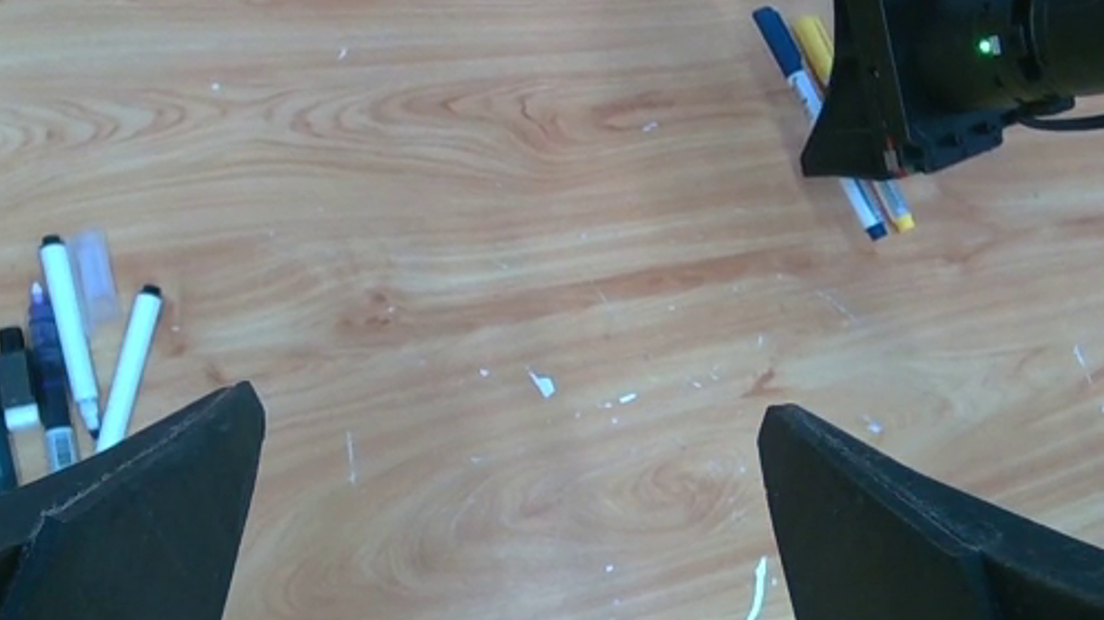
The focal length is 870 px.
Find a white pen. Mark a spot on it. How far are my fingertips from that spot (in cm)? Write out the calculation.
Where the fingertips would meet: pixel (506, 412), depth: about 14.9 cm
White pen: pixel (58, 269), depth: about 34.9 cm
Forward = object depth - fingertip depth = 34.9 - 14.9 = 20.0 cm
Right of the fingertips: about -18.4 cm
Down from the fingertips: about -3.3 cm
Total distance = sqrt(forward^2 + right^2 + down^2) = sqrt(20.0^2 + (-18.4)^2 + (-3.3)^2) = 27.4 cm
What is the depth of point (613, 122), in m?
0.460
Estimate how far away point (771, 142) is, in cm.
48.6
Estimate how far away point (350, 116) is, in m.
0.418
